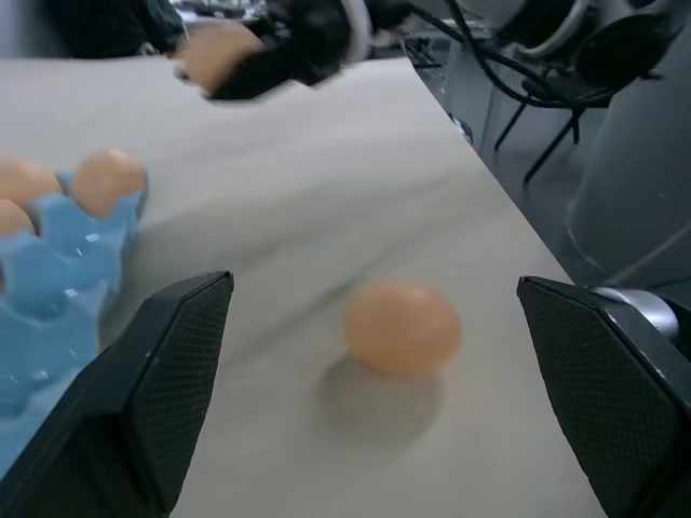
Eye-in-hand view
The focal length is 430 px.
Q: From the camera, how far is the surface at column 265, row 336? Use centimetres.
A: 21.6 cm from the camera.
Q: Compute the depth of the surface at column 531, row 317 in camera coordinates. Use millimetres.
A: I'd say 97 mm.
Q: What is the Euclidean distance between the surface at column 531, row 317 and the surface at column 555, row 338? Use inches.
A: My estimate is 0.4 in.
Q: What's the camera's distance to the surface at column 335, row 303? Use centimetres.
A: 23.8 cm, roughly.
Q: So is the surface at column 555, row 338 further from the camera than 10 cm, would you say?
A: no
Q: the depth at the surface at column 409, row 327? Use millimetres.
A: It's roughly 181 mm from the lens.
